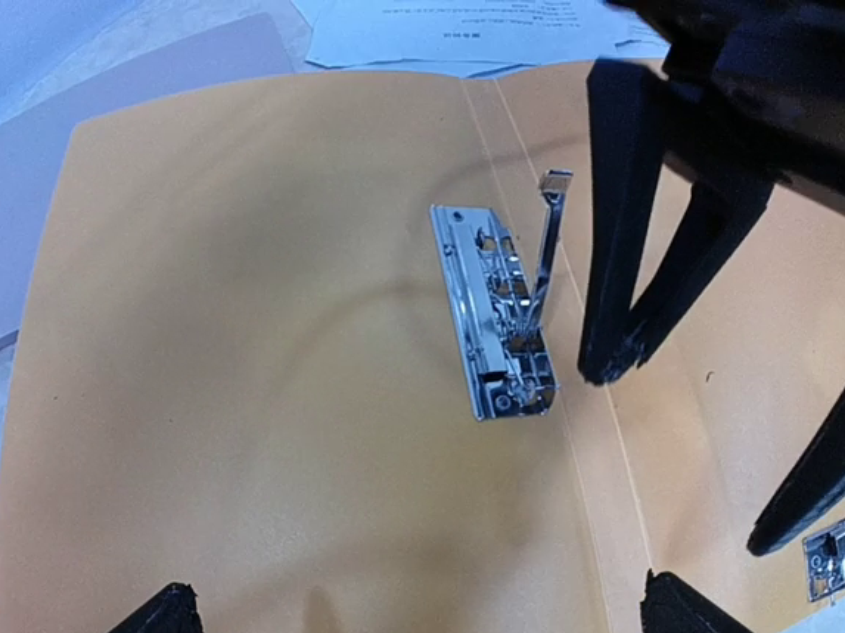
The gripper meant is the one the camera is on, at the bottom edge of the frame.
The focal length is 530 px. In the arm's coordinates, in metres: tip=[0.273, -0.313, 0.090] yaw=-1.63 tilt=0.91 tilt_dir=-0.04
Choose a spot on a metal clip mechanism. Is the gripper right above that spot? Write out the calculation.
Metal clip mechanism: pixel (497, 313)
Spot straight below the gripper: (426, 607)
Gap right in the image ~ 0.031 m
Gap up in the image ~ 0.107 m
Image right, in the arm's axes = (cos(yaw), sin(yaw)) = (cos(-1.63), sin(-1.63)) = (-0.059, -0.998)
Image up, in the arm's axes = (-sin(yaw), cos(yaw)) = (0.998, -0.059)
Move = gap right * image right + gap up * image up = 0.031 * (-0.059, -0.998) + 0.107 * (0.998, -0.059) = (0.105, -0.037) m
New position = tip + move = (0.273, -0.313) + (0.105, -0.037) = (0.378, -0.350) m
Distance to move = sqrt(0.105**2 + (-0.037)**2) = 0.111 m
Lined up (within 0.02 m)? 0.111 >= 0.02, so no
